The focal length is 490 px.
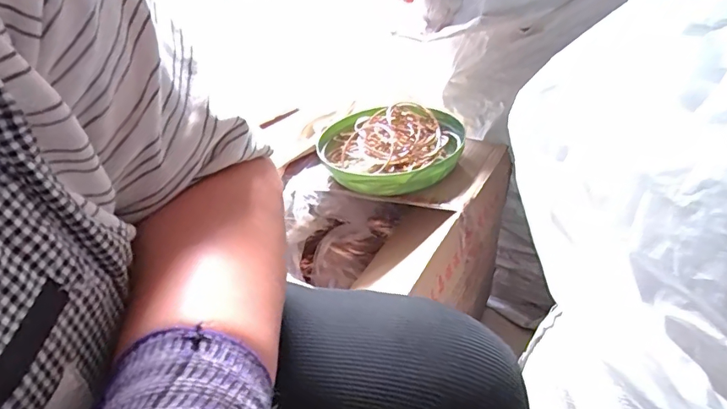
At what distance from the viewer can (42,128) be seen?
0.173m

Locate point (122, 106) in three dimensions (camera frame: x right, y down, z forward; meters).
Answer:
(-0.108, -0.044, 0.219)

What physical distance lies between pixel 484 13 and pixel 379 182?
316mm

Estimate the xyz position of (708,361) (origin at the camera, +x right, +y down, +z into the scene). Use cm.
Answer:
(17.4, 7.9, 24.7)

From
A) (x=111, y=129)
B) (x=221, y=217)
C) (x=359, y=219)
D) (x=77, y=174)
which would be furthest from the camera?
(x=359, y=219)

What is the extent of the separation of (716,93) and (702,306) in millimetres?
124

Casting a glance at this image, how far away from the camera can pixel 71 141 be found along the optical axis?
0.185 metres

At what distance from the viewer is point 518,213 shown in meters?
0.864

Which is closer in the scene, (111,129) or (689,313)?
(111,129)

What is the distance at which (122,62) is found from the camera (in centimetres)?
21.6

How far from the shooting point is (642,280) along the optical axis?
11.74 inches

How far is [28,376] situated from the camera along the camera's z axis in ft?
0.531

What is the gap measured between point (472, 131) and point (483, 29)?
0.177m

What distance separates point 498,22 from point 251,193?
1.964 ft

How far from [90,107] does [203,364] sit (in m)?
0.118

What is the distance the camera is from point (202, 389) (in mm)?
169

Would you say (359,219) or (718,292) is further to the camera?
(359,219)

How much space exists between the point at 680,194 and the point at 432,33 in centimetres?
57.1

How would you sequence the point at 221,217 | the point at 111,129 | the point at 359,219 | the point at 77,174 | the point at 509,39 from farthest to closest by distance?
1. the point at 359,219
2. the point at 509,39
3. the point at 221,217
4. the point at 111,129
5. the point at 77,174

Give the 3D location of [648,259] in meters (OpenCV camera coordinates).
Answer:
(0.165, 0.032, 0.283)

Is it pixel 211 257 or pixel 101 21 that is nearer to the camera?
pixel 101 21

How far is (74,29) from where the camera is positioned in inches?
7.50

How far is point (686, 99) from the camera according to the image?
0.299 m
